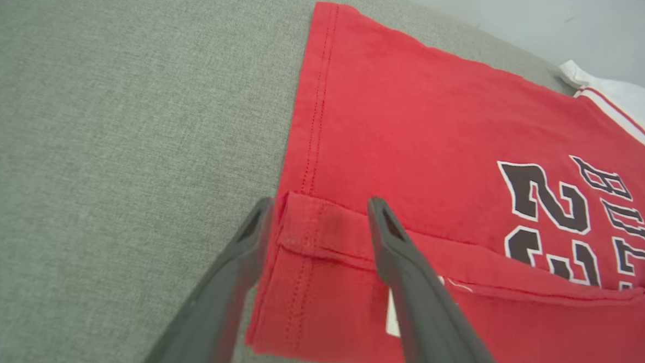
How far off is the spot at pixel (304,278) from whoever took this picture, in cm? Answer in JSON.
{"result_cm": 11.5}
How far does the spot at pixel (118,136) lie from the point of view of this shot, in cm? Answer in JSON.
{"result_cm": 13.1}
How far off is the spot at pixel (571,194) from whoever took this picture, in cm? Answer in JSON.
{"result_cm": 18.6}
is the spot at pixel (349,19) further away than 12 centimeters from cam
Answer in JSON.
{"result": true}
